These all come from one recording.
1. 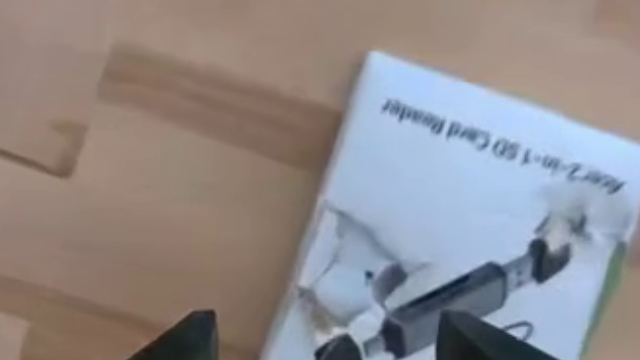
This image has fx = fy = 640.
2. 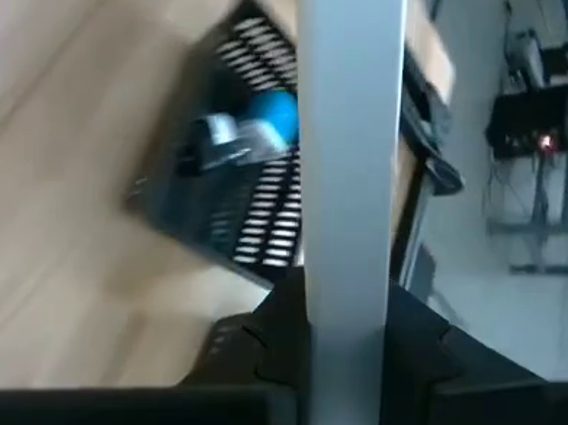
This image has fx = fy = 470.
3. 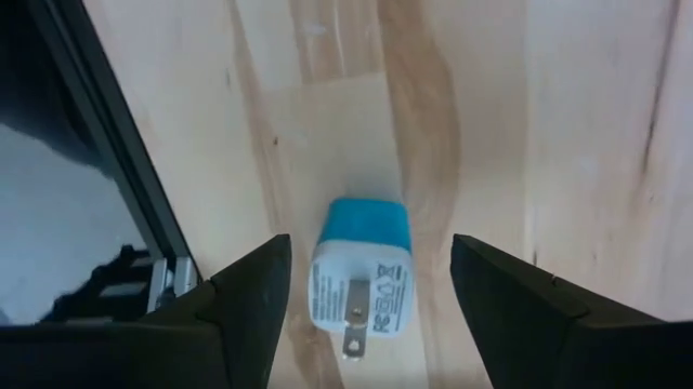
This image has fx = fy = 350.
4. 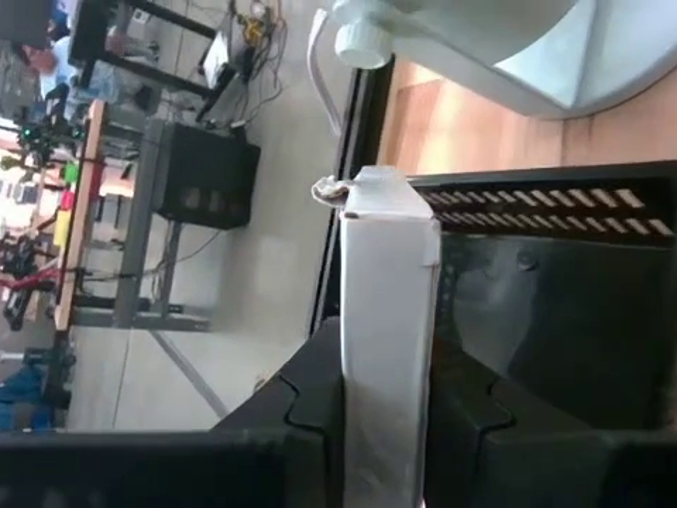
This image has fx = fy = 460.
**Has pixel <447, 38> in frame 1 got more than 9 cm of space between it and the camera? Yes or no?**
Yes.

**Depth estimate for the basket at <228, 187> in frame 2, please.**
Close to 32.1 cm.

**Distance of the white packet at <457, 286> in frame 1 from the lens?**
It's roughly 18.2 cm from the lens.

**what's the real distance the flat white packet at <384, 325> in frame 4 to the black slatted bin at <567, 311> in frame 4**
13.4 cm

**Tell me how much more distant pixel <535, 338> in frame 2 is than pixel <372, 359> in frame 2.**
Estimated 360.6 cm.

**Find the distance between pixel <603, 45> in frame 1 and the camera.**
It's about 18.8 cm away.

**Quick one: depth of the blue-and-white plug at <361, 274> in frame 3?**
About 10.4 cm from the camera.

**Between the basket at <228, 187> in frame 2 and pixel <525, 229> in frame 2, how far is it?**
It's about 325.9 cm.

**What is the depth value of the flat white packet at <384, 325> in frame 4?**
It's roughly 7.5 cm from the lens.

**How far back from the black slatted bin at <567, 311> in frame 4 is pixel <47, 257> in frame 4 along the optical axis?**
It's 229.9 cm farther away.

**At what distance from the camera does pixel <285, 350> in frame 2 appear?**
6.8 cm.

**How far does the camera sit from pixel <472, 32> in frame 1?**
It's about 18.7 cm away.

